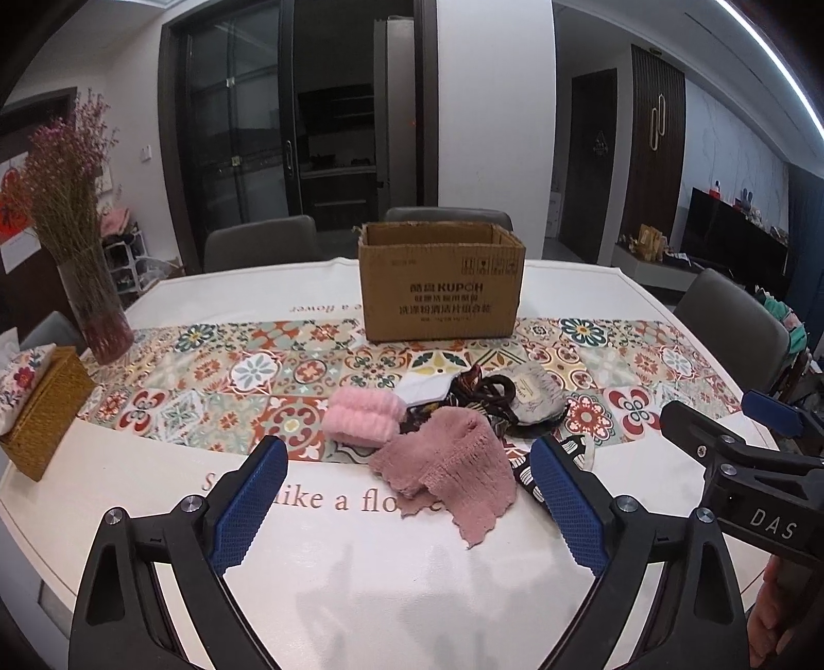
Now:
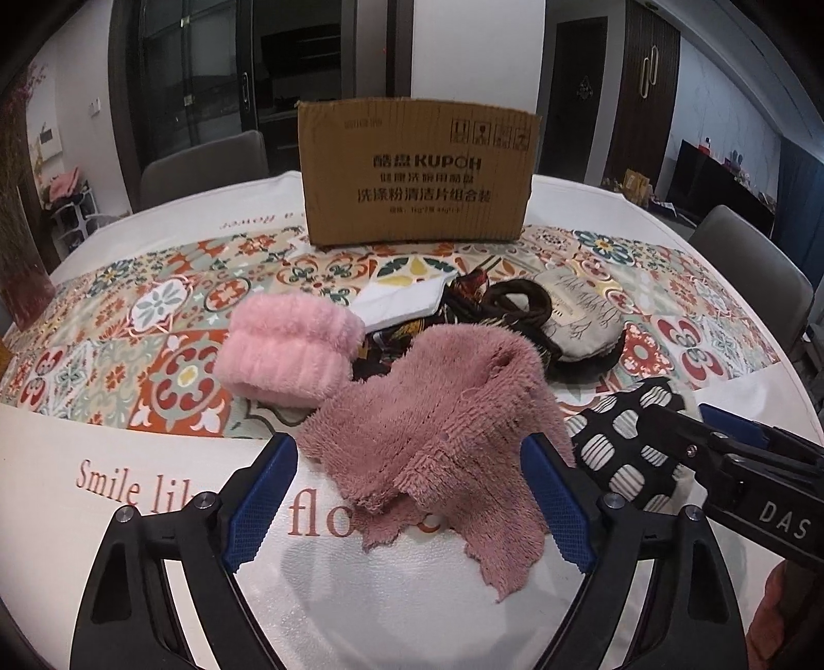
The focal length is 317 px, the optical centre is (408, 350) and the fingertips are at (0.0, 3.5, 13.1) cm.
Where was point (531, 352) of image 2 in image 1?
[485, 423]
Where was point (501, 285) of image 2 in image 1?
[487, 379]
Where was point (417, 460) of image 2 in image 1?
[429, 470]
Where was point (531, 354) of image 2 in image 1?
[485, 424]
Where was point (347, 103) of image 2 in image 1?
[393, 247]
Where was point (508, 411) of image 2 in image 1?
[471, 450]
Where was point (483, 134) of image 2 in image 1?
[484, 266]
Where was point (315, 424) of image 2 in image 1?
[381, 454]
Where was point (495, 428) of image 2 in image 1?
[465, 457]
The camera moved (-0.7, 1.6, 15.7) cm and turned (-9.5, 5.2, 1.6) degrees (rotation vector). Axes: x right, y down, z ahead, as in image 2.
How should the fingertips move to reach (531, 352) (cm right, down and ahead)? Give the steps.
Same point in image 1: (485, 423)
Lens distortion: small
With the camera's turn undone = (485, 423) rotated by (9.5, -5.2, -1.6) degrees = (455, 367)
Shift in x = 455 − 531 = -76 px
Pixels from centre = 455 − 408 = 47 px
Depth = (focal length × move right − pixels from centre × move ahead) ÷ shift = (317 × (-0.7) − 47 × 15.7) ÷ (-76) = (-221.9 − 737.9) ÷ (-76) = -959.8 ÷ (-76) = 12.6 cm
Right of the camera ≈ 5.2 cm
Down from the camera ≈ 0.1 cm
From the fingertips = (right, down, depth) − fingertips = (5.2, 0.1, 12.6) − (0.0, 3.5, 13.1) = (5.2, -3.4, -0.5) cm
Between the fingers? no
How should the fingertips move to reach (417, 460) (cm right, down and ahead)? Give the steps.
Same point in image 1: (429, 470)
Lens distortion: too large to triangulate
Depth ≈ 11.7 cm
Right of the camera ≈ 0.4 cm
Down from the camera ≈ 4.2 cm
From the fingertips = (right, down, depth) − fingertips = (0.4, 4.2, 11.7) − (0.0, 3.5, 13.1) = (0.4, 0.7, -1.4) cm
Between the fingers? yes
